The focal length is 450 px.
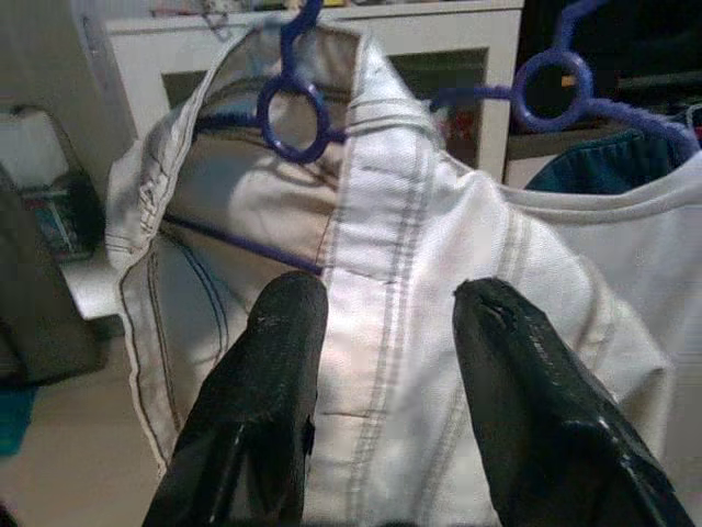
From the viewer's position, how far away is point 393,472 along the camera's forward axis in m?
0.158

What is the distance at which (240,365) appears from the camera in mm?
69

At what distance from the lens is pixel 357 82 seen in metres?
0.148

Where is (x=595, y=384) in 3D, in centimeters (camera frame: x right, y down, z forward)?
(3.7, 1.8, 6.8)

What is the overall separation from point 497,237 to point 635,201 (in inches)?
4.43

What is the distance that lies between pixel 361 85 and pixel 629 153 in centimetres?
20.6

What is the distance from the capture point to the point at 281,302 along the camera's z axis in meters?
0.083

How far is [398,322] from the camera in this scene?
151 mm

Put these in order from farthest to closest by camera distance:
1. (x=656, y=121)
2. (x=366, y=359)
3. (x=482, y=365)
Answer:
1. (x=656, y=121)
2. (x=366, y=359)
3. (x=482, y=365)

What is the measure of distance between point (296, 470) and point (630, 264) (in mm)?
234

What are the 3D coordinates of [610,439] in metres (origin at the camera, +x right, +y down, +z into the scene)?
(0.034, 0.023, 0.060)

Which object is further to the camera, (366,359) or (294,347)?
(366,359)

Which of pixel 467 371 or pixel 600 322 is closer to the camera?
pixel 467 371

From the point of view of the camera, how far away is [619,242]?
23.6 cm

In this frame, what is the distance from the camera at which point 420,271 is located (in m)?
0.154

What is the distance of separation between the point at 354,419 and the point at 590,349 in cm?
10.7

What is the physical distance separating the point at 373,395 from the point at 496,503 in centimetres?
7.2

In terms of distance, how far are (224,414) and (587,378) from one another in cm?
5.4

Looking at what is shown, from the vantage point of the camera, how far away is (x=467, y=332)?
0.308 ft

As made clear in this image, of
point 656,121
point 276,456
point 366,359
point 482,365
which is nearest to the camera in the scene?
point 276,456

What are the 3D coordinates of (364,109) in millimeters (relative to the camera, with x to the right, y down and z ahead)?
(4, -53, 150)

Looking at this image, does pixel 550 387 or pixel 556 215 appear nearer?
pixel 550 387

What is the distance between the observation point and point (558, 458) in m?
0.062
